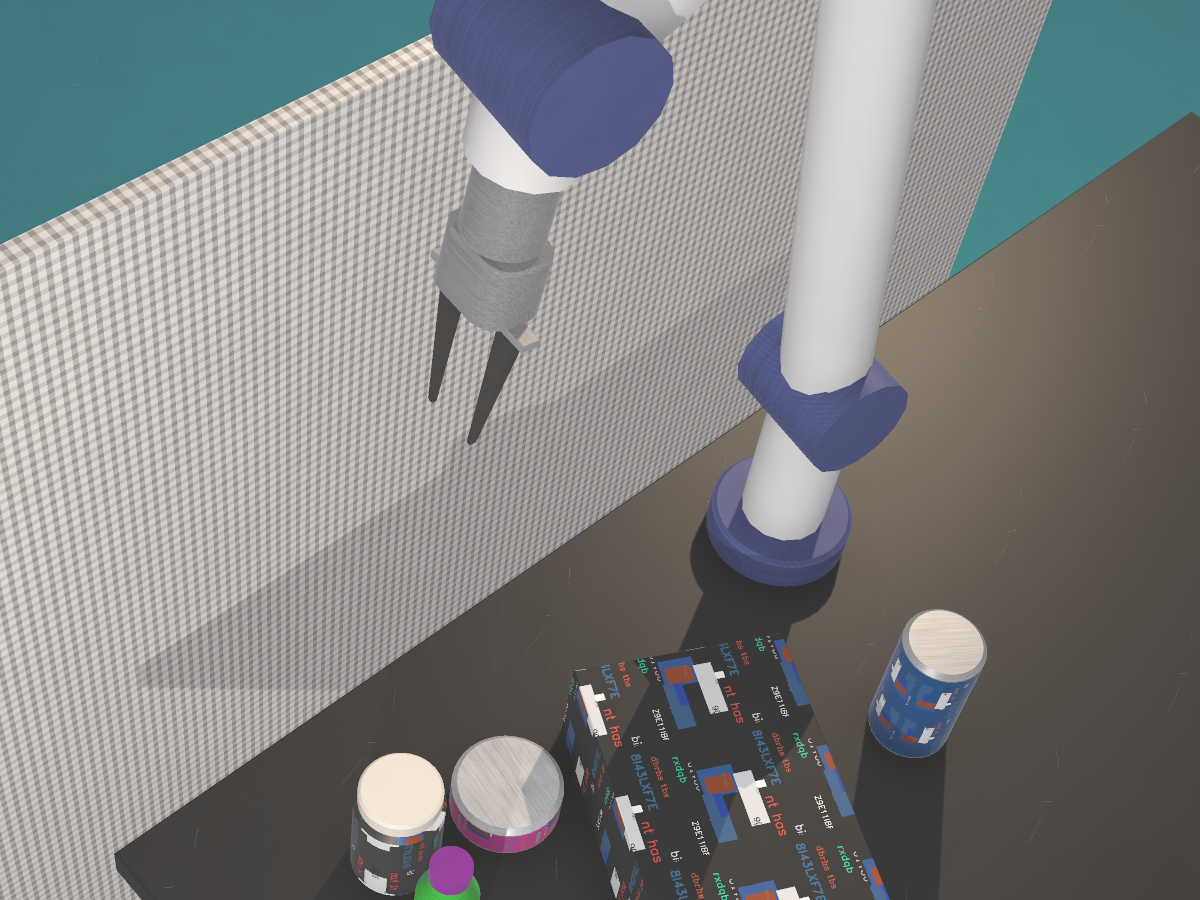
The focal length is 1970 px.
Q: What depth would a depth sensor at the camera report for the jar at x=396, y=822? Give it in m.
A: 1.37 meters.
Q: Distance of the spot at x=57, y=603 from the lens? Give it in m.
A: 1.56 meters.
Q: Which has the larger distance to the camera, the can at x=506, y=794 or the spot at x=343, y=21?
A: The spot at x=343, y=21.
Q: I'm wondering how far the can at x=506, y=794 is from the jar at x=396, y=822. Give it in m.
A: 0.12 meters.
